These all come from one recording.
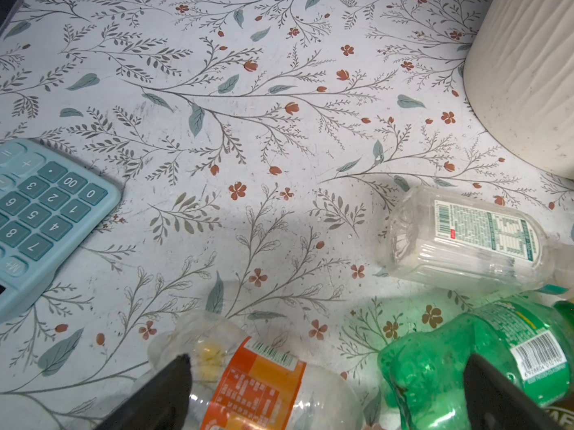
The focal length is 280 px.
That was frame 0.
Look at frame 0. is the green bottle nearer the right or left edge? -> right
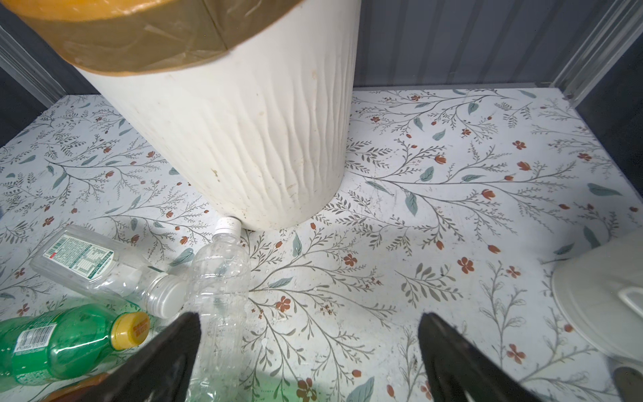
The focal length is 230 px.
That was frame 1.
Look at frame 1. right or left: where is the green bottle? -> left
